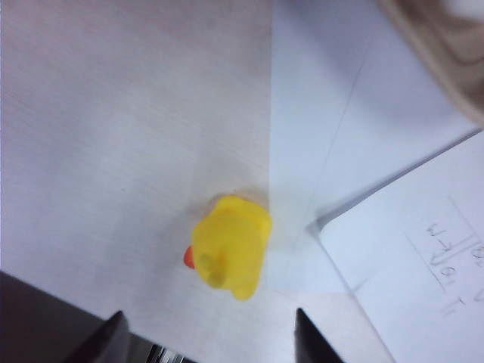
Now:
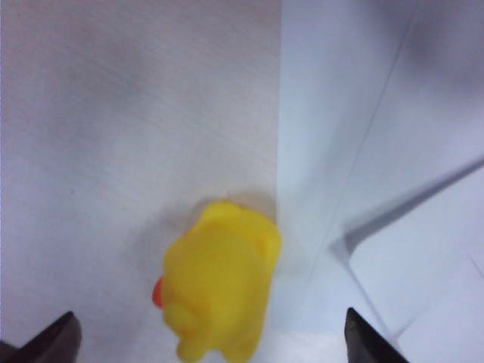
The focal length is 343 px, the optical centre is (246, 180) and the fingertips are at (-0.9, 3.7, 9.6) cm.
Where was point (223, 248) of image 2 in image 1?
[233, 224]
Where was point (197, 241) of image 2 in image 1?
[215, 220]
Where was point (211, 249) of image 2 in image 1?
[225, 224]
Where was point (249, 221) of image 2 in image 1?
[250, 209]
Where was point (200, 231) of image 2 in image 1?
[216, 214]
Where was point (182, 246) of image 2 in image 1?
[205, 224]
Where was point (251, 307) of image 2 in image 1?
[252, 261]
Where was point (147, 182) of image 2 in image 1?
[178, 183]
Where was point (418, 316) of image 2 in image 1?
[370, 276]
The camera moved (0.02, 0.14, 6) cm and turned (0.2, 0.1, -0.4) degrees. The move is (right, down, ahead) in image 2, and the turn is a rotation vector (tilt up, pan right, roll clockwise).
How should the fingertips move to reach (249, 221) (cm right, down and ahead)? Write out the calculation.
In image 1: (250, 209)
Lens distortion: small
Without the rotation = (250, 209) rotated by (-0.2, -0.1, 0.4) degrees = (249, 210)
Parallax in y = 210 - 221 = -11 px
Pixels from centre = 210 - 180 = 30 px
Depth = (focal length * move down - pixels from centre * move ahead) / parallax = (343 * 0.14 - 30 * 6) / (-11) = (48.02 - 180) / (-11) = -131.98 / (-11) = 12.0 cm
Right of the camera = (x - centre x) * depth / focal length = (249 - 246) * 12.0 / 343 = 0.1 cm
Down from the camera = (y - centre y) * depth / focal length = (221 - 180) * 12.0 / 343 = 1.4 cm
Offset = (right, down, depth) - fingertips = (0.1, 1.4, 12.0) - (-0.9, 3.7, 9.6) = (1.0, -2.3, 2.4) cm
Between the fingers? no
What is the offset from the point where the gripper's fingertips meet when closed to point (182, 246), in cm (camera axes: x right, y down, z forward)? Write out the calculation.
In image 1: (205, 224)
Lens distortion: small
Without the rotation = (205, 224) rotated by (-0.2, -0.1, 0.4) degrees = (204, 225)
Parallax in x = 204 - 182 = 22 px
Pixels from centre = 204 - 246 = -42 px
Depth = (focal length * move right - pixels from centre * move ahead) / parallax = (343 * 0.02 - (-42) * 6) / 22 = (6.86 - (-252)) / 22 = 258.86 / 22 = 11.8 cm
Right of the camera = (x - centre x) * depth / focal length = (182 - 246) * 11.8 / 343 = -2.2 cm
Down from the camera = (y - centre y) * depth / focal length = (246 - 180) * 11.8 / 343 = 2.3 cm
Offset = (right, down, depth) - fingertips = (-2.2, 2.3, 11.8) - (-0.9, 3.7, 9.6) = (-1.3, -1.4, 2.2) cm
Between the fingers? no
